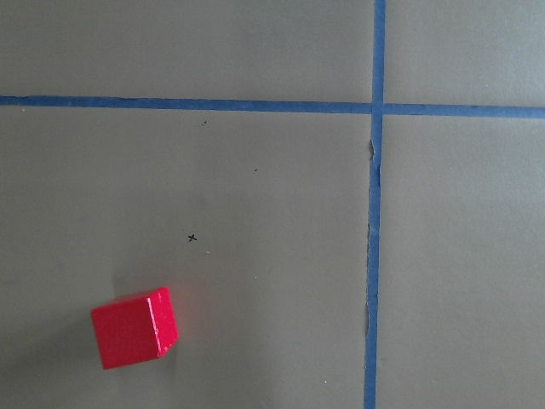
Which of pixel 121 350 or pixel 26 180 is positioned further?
pixel 26 180

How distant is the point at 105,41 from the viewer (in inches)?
14.59

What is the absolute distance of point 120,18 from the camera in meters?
0.371

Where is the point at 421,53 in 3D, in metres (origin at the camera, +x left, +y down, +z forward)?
(-0.136, -0.138, 0.362)

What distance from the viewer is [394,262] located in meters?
0.356

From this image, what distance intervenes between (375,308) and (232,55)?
267mm

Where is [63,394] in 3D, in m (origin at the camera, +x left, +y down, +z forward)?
(0.192, 0.175, 0.359)

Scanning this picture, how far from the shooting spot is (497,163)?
1.170 feet

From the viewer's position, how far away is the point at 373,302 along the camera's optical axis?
0.355 meters

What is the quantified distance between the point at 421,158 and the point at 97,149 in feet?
0.979

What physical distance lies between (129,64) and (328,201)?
0.226m

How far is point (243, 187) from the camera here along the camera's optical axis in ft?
1.187

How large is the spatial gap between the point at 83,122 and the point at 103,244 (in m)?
0.115

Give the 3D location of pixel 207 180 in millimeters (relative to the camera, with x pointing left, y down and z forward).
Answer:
(61, -21, 363)

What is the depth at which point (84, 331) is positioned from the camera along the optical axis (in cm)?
36.1

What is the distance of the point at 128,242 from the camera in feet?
1.190

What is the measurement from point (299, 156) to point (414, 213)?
116mm

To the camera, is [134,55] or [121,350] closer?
[121,350]

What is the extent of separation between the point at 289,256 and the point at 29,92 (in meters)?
0.290

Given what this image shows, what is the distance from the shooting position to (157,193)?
1.193ft
